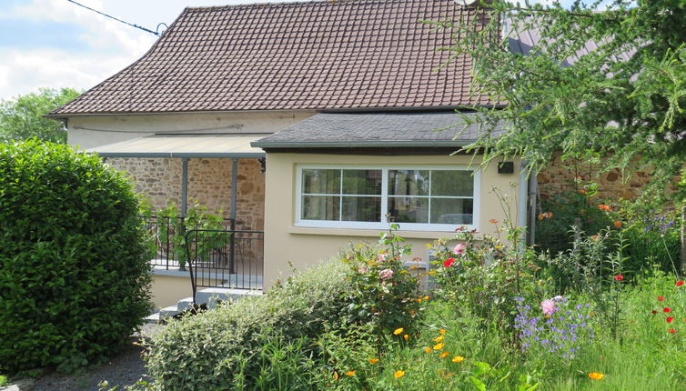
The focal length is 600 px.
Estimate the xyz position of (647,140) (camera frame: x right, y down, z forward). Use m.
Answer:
(2.24, -0.40, 4.39)

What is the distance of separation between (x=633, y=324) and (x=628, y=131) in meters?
1.93

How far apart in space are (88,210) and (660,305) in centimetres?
632

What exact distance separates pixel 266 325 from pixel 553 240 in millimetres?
7399

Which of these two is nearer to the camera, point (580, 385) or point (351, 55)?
point (580, 385)

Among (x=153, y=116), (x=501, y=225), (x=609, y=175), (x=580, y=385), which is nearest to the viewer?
(x=580, y=385)

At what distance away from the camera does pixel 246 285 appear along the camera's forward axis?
34.0 ft

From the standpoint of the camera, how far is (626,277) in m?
8.88

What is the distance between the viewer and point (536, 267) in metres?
6.26

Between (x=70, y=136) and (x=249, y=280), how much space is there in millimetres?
8196

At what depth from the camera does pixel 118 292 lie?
7.20 meters

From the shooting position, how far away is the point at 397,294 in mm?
5422

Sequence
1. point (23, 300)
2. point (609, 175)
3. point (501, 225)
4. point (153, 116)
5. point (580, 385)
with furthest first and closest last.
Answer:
1. point (153, 116)
2. point (609, 175)
3. point (501, 225)
4. point (23, 300)
5. point (580, 385)

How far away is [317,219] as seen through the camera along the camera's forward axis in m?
9.93

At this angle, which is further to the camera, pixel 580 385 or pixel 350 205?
pixel 350 205

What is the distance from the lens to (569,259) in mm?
6020

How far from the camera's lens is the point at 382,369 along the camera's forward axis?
477 centimetres

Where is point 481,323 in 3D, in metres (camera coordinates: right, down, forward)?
(1.24, 1.15, 5.36)

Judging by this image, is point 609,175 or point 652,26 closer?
point 652,26

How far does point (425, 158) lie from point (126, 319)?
4858 millimetres

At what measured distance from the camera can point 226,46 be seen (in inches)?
645

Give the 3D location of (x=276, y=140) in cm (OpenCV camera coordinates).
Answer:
(-108, -89, 967)

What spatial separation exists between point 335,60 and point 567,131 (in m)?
10.9
